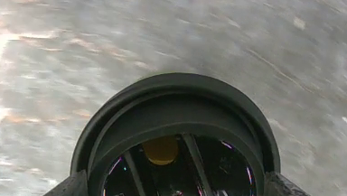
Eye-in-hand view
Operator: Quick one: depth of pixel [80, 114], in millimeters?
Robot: Pixel [80, 114] sits about 266mm away.
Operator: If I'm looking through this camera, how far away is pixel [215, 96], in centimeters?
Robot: It's 14.6cm away.
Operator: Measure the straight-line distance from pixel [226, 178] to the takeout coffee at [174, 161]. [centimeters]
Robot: About 2.0cm.
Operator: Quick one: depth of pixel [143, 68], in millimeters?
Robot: Around 264mm.
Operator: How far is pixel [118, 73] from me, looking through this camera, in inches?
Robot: About 10.3in.
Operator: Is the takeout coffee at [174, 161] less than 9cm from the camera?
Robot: no
